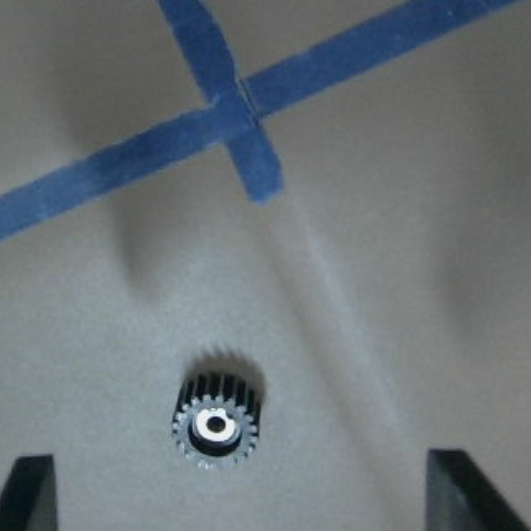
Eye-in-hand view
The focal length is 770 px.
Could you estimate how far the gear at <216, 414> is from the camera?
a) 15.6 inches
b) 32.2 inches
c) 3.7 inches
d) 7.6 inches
d)
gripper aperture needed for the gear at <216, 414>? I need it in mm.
21 millimetres
